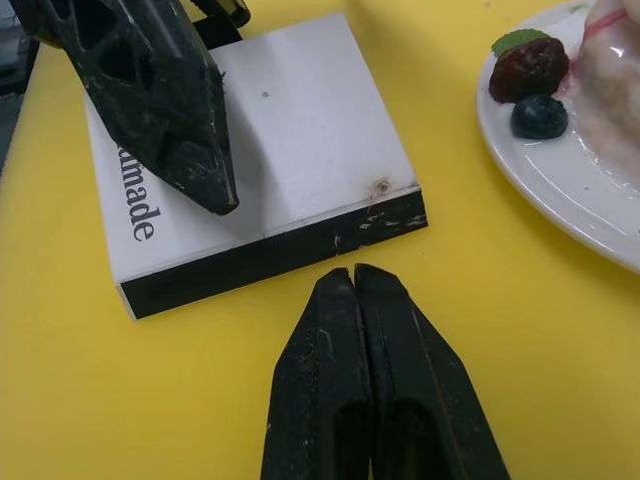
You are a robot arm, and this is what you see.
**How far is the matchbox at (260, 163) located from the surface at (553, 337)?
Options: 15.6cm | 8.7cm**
8.7cm

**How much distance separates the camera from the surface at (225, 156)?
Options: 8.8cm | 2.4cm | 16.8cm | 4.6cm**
8.8cm

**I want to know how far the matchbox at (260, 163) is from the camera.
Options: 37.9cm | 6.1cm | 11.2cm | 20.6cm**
11.2cm

